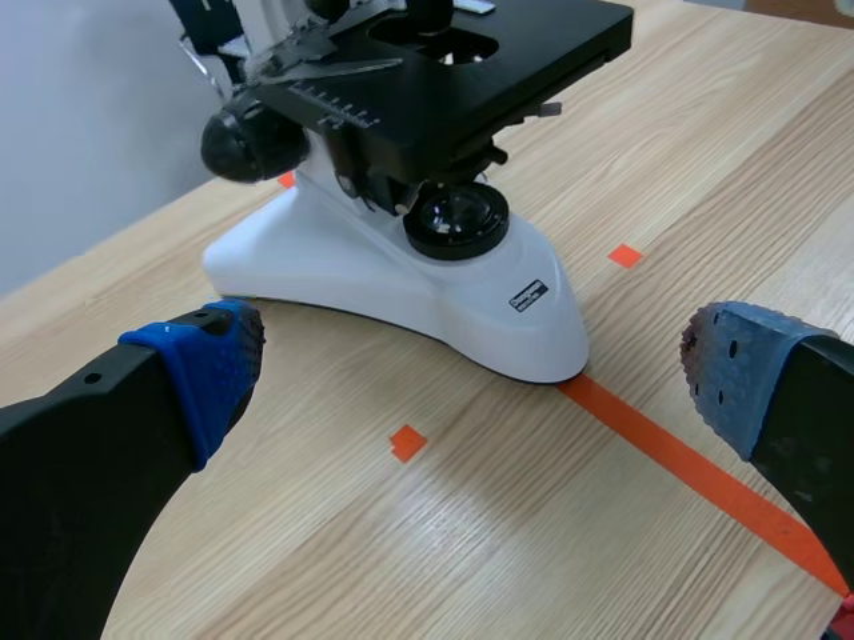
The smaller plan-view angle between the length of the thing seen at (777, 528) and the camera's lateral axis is 49 deg.
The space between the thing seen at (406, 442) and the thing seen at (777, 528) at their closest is 0.089 m.
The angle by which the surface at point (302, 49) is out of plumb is 84 deg.
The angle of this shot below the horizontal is 49 deg.
